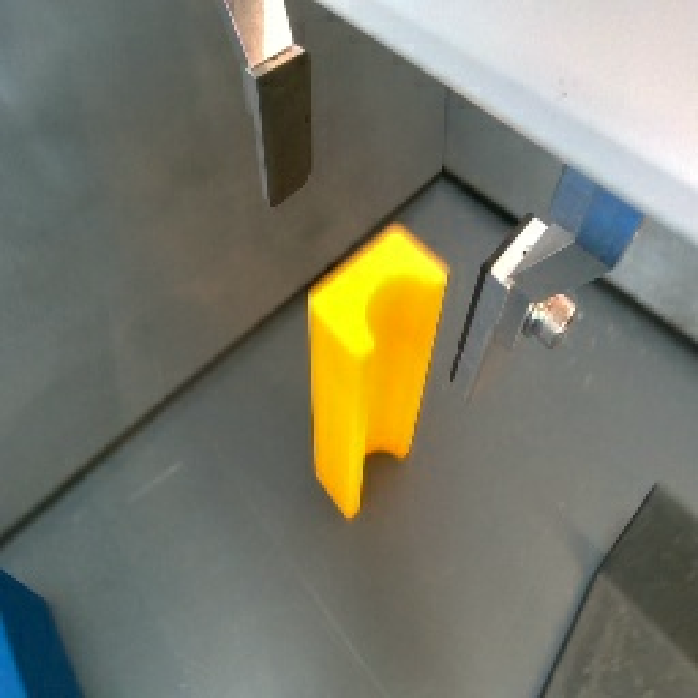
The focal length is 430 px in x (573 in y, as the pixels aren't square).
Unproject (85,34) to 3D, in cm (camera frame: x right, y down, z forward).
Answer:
(-13.1, -12.3, 21.8)

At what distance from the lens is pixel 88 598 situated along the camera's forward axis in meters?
0.20

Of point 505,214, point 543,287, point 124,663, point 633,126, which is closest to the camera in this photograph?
point 633,126

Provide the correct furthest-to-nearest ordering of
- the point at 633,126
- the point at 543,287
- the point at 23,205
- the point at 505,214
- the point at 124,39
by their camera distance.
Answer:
the point at 505,214 → the point at 124,39 → the point at 23,205 → the point at 543,287 → the point at 633,126

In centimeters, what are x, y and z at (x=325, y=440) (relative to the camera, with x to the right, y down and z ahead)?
(-0.7, 3.0, 19.5)

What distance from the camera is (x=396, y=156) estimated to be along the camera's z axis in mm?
327

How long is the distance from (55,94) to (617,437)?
33.2 cm

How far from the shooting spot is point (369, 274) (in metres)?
0.16

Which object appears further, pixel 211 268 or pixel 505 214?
pixel 505 214

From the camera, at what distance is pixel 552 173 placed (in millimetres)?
313

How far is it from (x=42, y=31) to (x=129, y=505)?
0.598 ft

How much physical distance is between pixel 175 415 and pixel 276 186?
0.14m

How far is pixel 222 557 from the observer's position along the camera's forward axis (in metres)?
0.21

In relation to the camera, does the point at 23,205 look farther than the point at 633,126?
Yes

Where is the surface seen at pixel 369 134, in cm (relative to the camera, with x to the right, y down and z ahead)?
(2.1, -12.0, 31.3)

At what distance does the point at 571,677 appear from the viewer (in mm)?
179

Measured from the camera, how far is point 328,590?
0.20 metres

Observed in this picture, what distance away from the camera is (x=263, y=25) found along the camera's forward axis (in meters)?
0.12

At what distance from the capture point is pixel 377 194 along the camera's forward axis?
1.043 feet

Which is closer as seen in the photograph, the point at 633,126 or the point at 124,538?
the point at 633,126

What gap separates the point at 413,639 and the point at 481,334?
12.7cm

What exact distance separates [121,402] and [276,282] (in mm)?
105

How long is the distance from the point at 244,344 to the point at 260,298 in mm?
24
